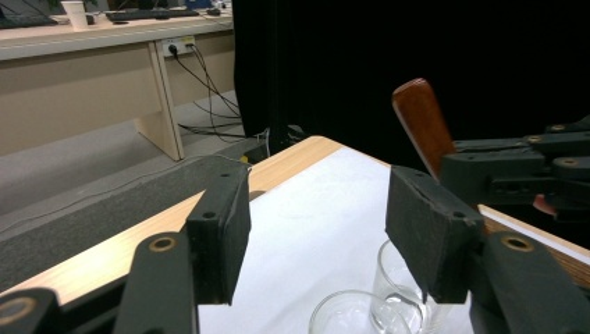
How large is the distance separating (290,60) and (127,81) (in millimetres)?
785

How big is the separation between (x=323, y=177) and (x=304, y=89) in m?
1.088

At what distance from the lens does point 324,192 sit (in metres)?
0.488

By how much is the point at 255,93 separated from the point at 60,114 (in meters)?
0.874

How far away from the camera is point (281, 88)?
155.2cm

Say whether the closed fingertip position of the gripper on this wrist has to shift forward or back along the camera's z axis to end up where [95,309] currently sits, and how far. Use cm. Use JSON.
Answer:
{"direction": "back", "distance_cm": 5.2}

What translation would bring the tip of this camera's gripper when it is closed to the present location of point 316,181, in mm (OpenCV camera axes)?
(28, 16, 398)

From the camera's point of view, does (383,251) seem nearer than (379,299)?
No

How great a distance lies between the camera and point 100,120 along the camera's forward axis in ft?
4.631

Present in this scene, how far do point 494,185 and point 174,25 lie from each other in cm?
163.7

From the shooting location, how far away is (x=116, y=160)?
1.809 m

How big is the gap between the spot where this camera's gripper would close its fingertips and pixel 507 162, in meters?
0.085

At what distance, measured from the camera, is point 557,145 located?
14.9 cm

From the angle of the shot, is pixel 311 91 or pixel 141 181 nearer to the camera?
pixel 311 91

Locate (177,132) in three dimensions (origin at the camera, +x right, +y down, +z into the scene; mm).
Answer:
(-672, -201, 1735)

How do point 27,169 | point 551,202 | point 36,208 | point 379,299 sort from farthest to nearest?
point 27,169, point 36,208, point 379,299, point 551,202

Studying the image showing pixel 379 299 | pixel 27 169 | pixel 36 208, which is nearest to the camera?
pixel 379 299

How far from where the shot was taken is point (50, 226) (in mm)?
1343

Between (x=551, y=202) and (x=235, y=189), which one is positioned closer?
(x=235, y=189)

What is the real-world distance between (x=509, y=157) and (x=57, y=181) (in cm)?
203.4

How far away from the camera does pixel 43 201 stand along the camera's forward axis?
4.892 ft

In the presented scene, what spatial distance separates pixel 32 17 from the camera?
1399mm

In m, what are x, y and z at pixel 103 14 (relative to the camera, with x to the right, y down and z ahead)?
(-0.972, -0.782, 1.526)

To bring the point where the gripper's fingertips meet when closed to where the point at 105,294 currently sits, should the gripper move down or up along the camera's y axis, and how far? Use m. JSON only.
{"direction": "down", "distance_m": 0.019}

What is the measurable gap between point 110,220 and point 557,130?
5.195 feet

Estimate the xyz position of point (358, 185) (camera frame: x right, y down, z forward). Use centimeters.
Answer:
(10.7, 3.0, 50.3)

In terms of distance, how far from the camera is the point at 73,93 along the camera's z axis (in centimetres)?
127.9
